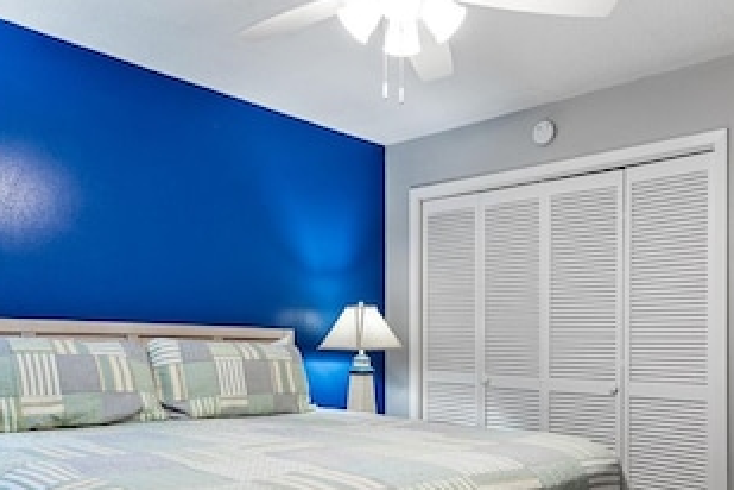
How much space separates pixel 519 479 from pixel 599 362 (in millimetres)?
1885

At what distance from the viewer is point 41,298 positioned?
311 centimetres

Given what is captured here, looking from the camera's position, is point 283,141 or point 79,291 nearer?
point 79,291

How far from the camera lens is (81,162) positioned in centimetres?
332

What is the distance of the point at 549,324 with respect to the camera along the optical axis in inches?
149

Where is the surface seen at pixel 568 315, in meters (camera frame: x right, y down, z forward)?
(1.15, 0.41, 3.70)

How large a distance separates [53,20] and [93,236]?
0.96m

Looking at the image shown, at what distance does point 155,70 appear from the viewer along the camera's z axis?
11.9ft

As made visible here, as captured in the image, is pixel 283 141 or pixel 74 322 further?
pixel 283 141

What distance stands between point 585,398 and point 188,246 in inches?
91.9

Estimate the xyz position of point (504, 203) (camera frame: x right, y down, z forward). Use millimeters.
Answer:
(848, -230, 4097)

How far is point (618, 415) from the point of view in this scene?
3410 mm

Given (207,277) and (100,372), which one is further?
(207,277)

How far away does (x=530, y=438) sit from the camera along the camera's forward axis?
2260mm

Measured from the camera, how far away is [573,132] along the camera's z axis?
12.3ft

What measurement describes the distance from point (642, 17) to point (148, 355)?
2.62 m

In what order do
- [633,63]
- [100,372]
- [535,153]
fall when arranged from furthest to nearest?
[535,153] → [633,63] → [100,372]

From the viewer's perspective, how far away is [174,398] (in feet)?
9.65

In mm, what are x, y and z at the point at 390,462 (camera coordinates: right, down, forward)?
(70, 625, 1825)

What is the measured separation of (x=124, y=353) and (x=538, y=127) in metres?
2.55

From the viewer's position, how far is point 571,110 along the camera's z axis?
12.4 ft

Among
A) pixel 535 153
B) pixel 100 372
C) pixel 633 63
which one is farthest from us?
pixel 535 153

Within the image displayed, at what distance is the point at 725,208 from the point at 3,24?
3380 millimetres
